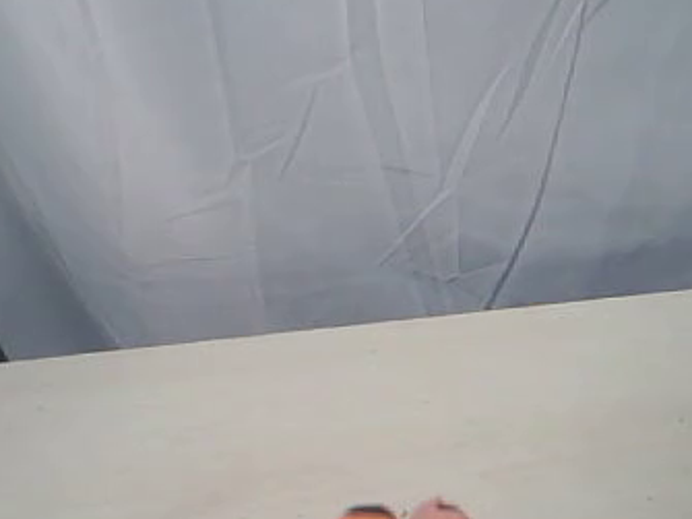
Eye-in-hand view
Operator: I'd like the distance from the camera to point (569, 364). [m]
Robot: Roughly 0.627 meters from the viewpoint.
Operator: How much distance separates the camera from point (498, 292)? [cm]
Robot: Estimated at 80.8 centimeters.
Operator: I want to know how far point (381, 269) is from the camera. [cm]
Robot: Around 79.2 centimeters.
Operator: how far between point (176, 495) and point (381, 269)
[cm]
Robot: Looks like 30.5 centimeters.
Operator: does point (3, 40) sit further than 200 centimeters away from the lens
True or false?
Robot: false
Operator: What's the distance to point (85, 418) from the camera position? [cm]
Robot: It's roughly 61.6 centimeters from the lens.
